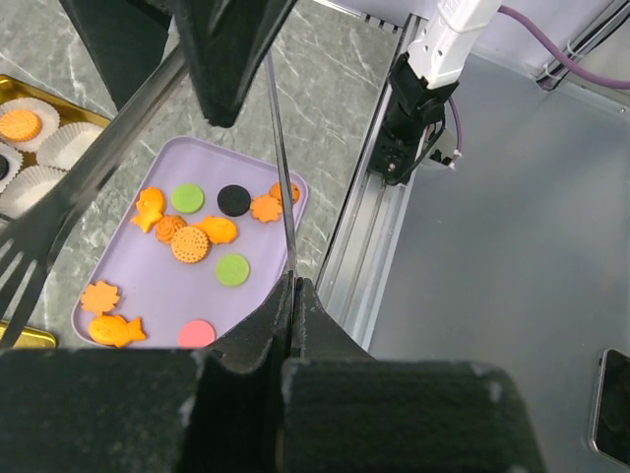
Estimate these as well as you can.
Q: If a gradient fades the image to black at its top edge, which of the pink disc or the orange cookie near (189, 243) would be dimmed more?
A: The orange cookie.
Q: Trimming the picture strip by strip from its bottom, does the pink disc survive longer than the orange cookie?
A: No.
